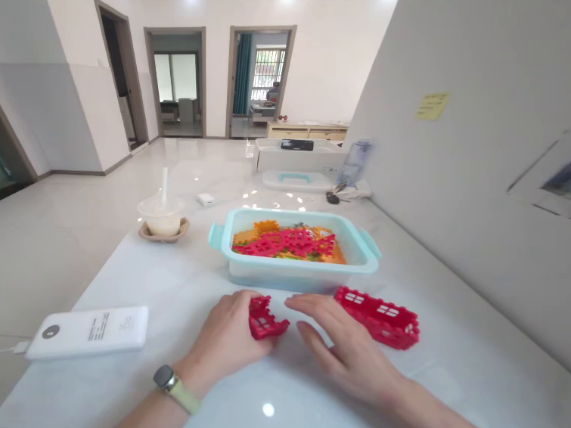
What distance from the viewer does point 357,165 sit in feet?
2.943

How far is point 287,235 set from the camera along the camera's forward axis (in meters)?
0.482

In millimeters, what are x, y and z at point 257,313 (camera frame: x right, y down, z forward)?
(-50, 212, 414)

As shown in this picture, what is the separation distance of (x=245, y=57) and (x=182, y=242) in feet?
23.817

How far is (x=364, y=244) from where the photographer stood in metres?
0.460

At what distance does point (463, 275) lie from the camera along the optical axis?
0.603 meters

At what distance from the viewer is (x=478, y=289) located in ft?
1.886

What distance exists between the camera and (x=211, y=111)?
348.9cm

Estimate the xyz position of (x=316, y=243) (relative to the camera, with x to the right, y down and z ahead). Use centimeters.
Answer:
(5.1, 6.9, 47.6)

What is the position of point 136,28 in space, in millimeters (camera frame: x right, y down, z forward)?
(-1747, -3012, 2148)

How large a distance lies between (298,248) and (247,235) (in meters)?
0.112

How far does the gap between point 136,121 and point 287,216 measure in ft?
12.967

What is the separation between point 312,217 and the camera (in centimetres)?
55.6

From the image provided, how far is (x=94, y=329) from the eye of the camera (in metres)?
0.301

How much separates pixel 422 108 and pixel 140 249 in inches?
32.03

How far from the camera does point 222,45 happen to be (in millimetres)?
2783
